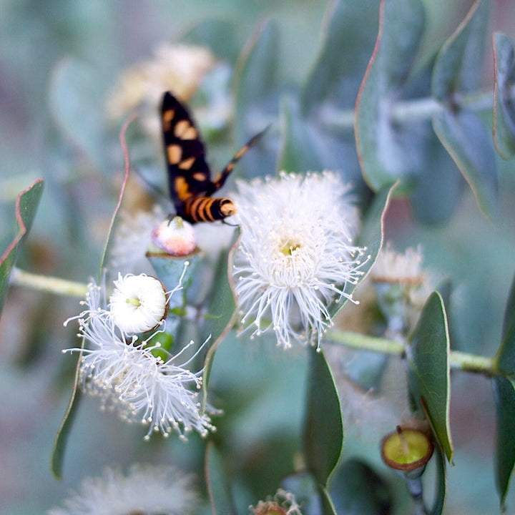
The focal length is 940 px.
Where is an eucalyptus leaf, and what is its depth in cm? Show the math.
Pixel: (219, 310)
Edge pixels: (204, 406), (238, 227)
Size in the image = √((238 - 204)² + (406 - 227)²) = 182 px
Physical size ≈ 2.6 cm
Depth = focal length × physical size / size in the image = 940 × 2.6 / 182 = 13.4 cm
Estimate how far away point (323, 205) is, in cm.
14.8
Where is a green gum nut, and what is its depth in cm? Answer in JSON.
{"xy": [407, 450], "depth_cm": 13.8}
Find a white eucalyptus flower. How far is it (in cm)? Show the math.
Pixel: (295, 253)
Edge pixels: (286, 346), (302, 176)
Size in the image = √((302 - 286)² + (346 - 176)²) = 171 px
Physical size ≈ 2.6 cm
Depth = focal length × physical size / size in the image = 940 × 2.6 / 171 = 14.3 cm
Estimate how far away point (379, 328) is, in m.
0.163
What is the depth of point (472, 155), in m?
0.161
